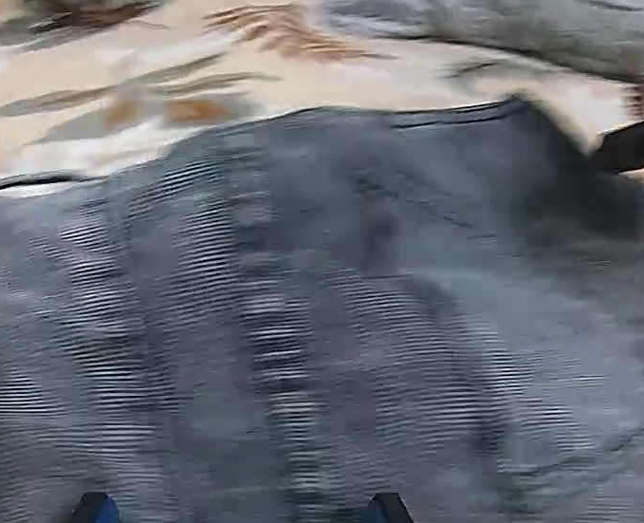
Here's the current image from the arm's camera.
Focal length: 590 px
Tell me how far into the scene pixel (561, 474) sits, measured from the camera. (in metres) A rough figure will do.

The estimated depth of pixel (561, 474) from the camera is 0.15 m.

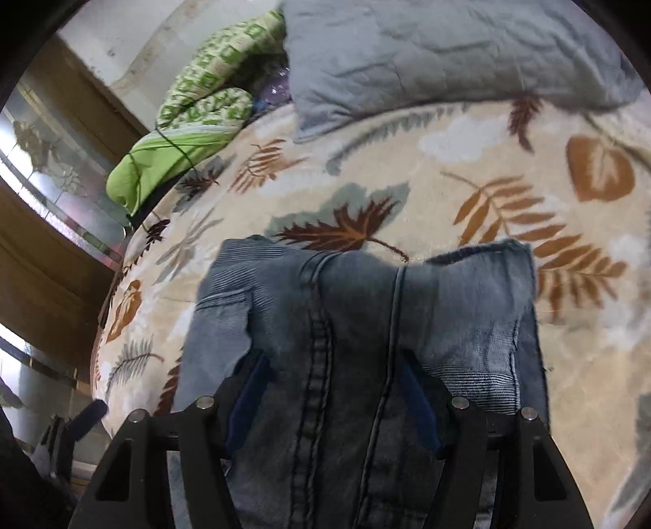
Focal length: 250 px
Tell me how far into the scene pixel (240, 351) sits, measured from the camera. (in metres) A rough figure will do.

The estimated depth of pixel (240, 351) from the camera is 0.13 m.

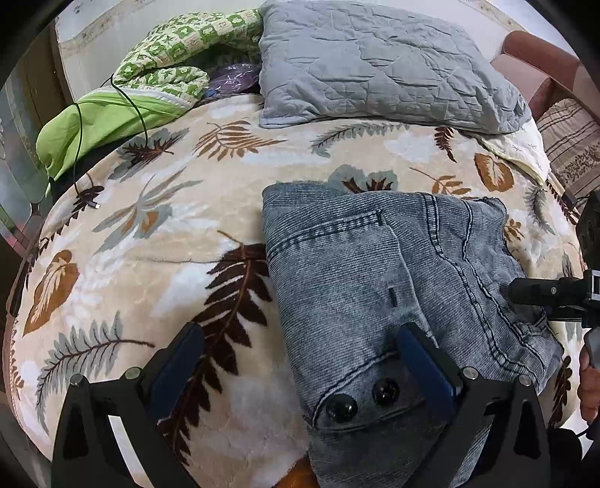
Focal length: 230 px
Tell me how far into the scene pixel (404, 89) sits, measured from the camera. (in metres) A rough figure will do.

The estimated depth of pixel (404, 89) from the camera is 0.30 m.

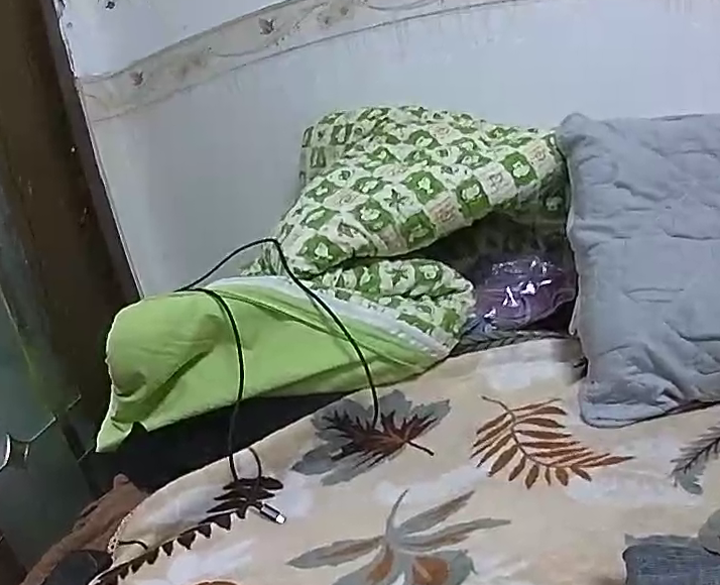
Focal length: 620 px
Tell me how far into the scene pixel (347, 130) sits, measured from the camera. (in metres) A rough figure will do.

The estimated depth of pixel (347, 130) from the camera is 0.97 m.

